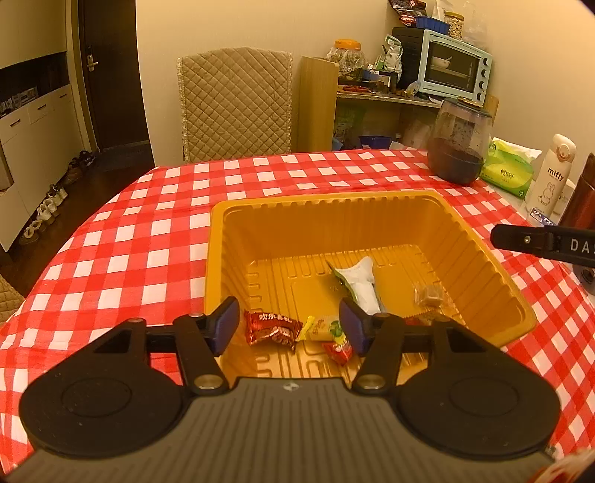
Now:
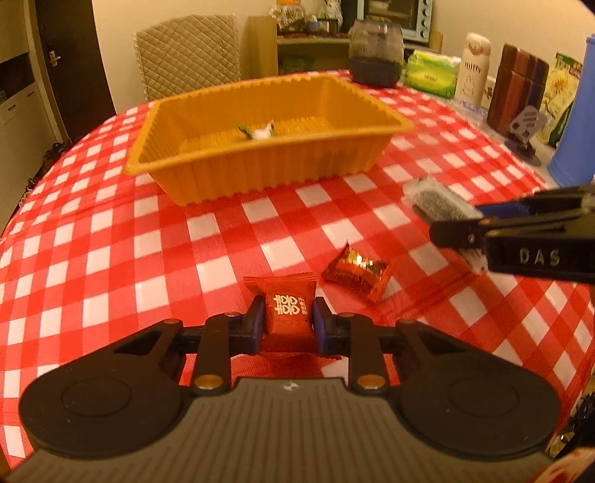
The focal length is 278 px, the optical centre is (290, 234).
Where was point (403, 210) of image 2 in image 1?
hidden
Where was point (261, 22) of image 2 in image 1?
[319, 66]
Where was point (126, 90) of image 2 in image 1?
[163, 117]
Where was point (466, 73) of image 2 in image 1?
[548, 179]
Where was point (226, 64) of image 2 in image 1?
[276, 109]
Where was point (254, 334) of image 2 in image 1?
on the gripper
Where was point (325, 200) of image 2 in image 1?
hidden
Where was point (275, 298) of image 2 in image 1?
out of view
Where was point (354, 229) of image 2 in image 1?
hidden
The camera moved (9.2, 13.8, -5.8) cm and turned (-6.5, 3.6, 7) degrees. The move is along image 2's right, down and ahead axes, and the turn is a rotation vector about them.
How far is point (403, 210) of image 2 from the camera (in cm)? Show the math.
Match in image 1: hidden, so can't triangulate
Depth: about 25.6 cm
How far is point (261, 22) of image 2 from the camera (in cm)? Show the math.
Match in image 1: (319, 66)
Lens distortion: too large to triangulate
Depth: about 90.2 cm
